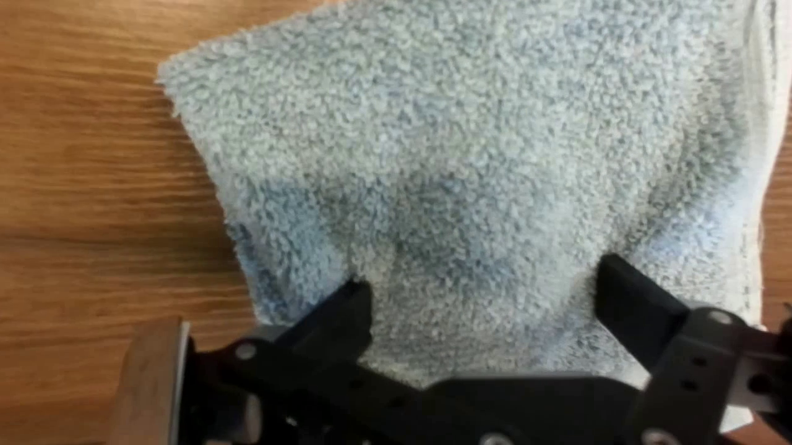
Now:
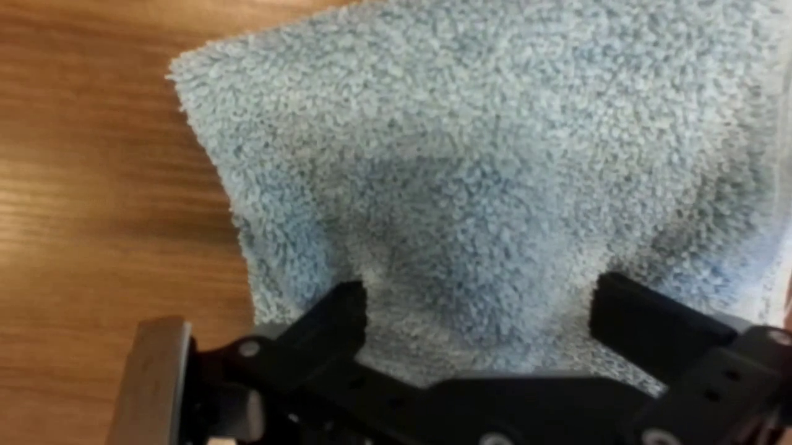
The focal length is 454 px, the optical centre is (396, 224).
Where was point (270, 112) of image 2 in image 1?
moved
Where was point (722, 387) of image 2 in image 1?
on the gripper
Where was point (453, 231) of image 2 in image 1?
moved
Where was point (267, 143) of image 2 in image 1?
moved
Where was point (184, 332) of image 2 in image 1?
on the gripper
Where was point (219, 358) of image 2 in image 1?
on the gripper
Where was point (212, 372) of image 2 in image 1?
on the gripper
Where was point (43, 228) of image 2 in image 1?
out of view
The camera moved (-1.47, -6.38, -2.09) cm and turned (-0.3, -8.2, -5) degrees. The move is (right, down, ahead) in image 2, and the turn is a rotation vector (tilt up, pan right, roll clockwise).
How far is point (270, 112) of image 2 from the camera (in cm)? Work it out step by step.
Match in image 1: it moved, so can't triangulate
Depth ≈ 12.0 cm
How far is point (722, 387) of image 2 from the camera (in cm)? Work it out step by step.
Match in image 1: it moves with the camera, so can't triangulate
Depth ≈ 8.0 cm
